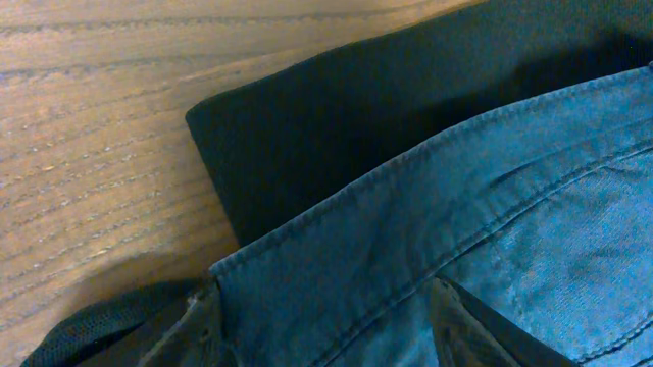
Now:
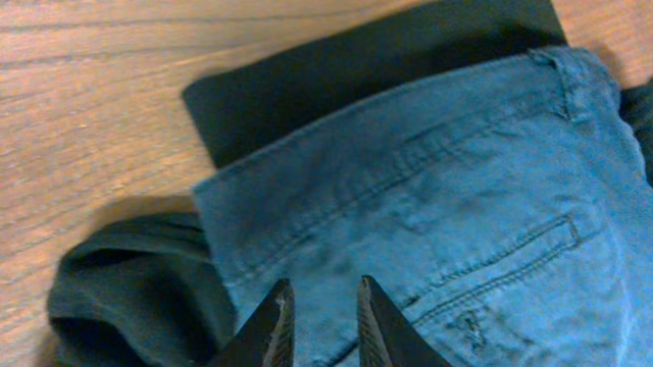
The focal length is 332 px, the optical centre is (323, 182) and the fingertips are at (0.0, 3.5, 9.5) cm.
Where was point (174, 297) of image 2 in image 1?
out of view
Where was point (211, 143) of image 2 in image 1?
[228, 190]
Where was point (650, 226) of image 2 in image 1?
out of view
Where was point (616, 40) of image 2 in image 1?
out of view
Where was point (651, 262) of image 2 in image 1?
out of view
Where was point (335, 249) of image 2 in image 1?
[407, 339]
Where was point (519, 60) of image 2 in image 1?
[637, 74]
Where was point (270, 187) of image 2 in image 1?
[321, 260]
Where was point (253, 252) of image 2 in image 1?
[300, 354]
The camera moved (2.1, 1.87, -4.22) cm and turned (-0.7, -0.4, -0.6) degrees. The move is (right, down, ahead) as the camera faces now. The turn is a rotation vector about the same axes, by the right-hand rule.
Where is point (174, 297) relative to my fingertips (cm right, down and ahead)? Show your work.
In image 1: out of view, so can't triangulate
Estimated depth ≈ 13.9 cm
Right of the camera = (x − centre x) × depth ÷ focal length = (174 − 323) × 13.9 ÷ 332 = -6.2 cm
Down from the camera = (y − centre y) × depth ÷ focal length = (297 − 182) × 13.9 ÷ 332 = 4.8 cm
Offset = (right, down, depth) − fingertips = (-6.2, 4.8, 13.9) − (0.0, 3.5, 9.5) = (-6.2, 1.3, 4.4) cm
Would closing now pinch that exact spot? no
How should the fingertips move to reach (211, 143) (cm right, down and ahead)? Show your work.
In image 1: (228, 190)
Lens distortion: small
Without the rotation = (228, 190) rotated by (0.7, 0.4, 0.6) degrees = (230, 185)
Disparity in y = 185 − 143 = 42 px
Pixels from centre = 185 − 182 = 3 px
Depth = (focal length × move down − pixels from centre × move ahead) ÷ disparity = (332 × 1.87 − 3 × (-4.22)) ÷ 42 = (620.84 − (-12.66)) ÷ 42 = 633.5 ÷ 42 = 15.1 cm
Right of the camera = (x − centre x) × depth ÷ focal length = (211 − 323) × 15.1 ÷ 332 = -5.1 cm
Down from the camera = (y − centre y) × depth ÷ focal length = (143 − 182) × 15.1 ÷ 332 = -1.8 cm
Offset = (right, down, depth) − fingertips = (-5.1, -1.8, 15.1) − (0.0, 3.5, 9.5) = (-5.1, -5.3, 5.6) cm
Would closing now pinch that exact spot? no
